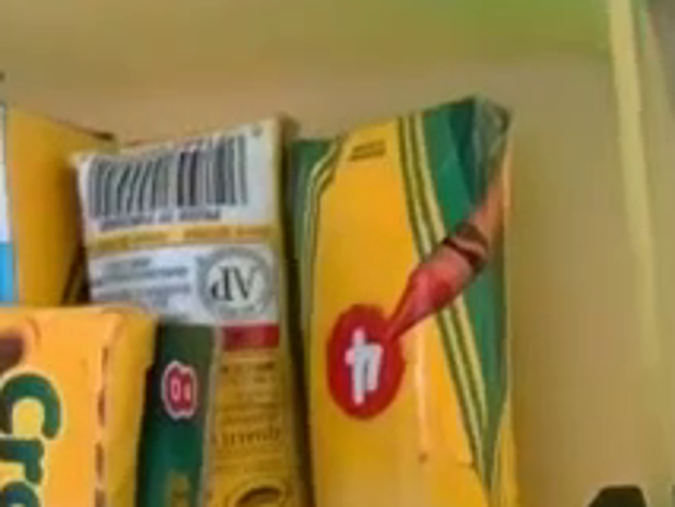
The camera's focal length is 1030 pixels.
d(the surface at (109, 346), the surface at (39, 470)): 0.020 m
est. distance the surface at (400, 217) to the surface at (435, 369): 0.023 m
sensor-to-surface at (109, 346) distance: 0.153 m
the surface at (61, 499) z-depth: 0.151 m
